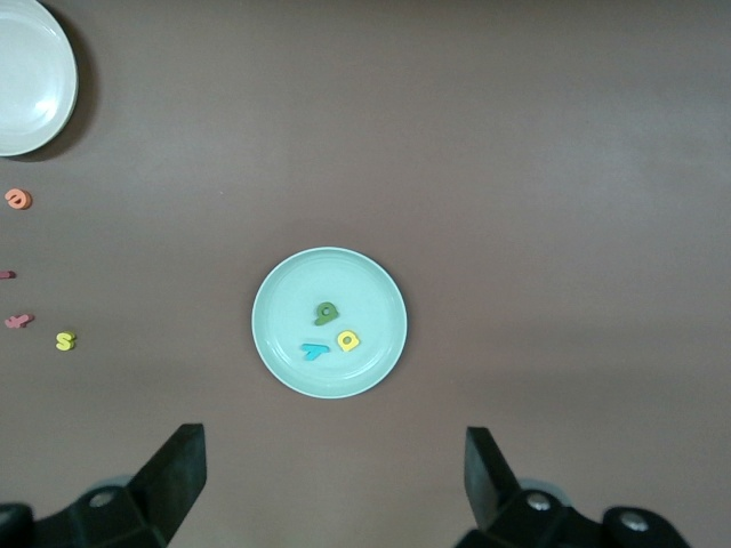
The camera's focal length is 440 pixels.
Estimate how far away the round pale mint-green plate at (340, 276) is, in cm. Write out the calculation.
Actual size ≈ 19.8 cm
Edges: (252, 323), (407, 323)
Size in pixels = 407 - 252 = 155 px
Depth = focal length * actual size / size in pixels = 440 * 19.8 / 155 = 56.2 cm
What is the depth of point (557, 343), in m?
0.586
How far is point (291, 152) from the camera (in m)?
0.564
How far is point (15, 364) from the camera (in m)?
0.609
